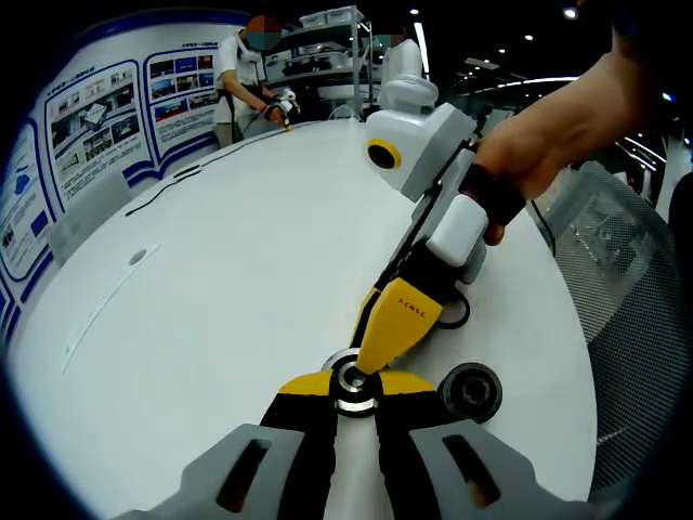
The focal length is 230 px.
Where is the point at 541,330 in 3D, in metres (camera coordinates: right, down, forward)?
(0.172, 0.059, 0.147)

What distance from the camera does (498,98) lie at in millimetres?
2874

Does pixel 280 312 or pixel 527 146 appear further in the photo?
pixel 280 312

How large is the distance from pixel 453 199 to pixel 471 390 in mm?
107

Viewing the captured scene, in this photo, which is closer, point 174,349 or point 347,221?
point 174,349

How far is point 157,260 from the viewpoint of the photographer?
0.804ft

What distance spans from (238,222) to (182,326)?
0.585 feet

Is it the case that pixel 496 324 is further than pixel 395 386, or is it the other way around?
pixel 496 324

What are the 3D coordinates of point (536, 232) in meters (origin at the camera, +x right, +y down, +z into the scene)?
(0.284, -0.051, 0.263)

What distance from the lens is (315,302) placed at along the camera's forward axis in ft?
0.618

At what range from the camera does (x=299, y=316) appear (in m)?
0.178

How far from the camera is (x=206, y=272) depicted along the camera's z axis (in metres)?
0.221

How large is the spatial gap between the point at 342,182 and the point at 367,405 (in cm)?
35.7

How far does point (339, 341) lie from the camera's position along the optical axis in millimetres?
160

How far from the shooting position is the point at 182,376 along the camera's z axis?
130 millimetres

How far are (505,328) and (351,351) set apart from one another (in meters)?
0.131

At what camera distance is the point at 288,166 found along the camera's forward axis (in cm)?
48.8

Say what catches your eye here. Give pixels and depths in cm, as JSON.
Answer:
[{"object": "held wheel", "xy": [352, 381], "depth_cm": 12.1}]
